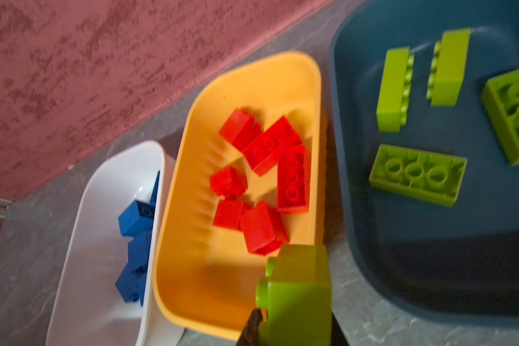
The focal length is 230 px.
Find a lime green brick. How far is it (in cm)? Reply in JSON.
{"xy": [398, 62], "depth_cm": 21.0}
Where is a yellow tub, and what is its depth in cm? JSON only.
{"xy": [206, 270], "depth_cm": 26.4}
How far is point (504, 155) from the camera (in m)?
0.180
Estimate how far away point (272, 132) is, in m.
0.265
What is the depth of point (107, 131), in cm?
49.1
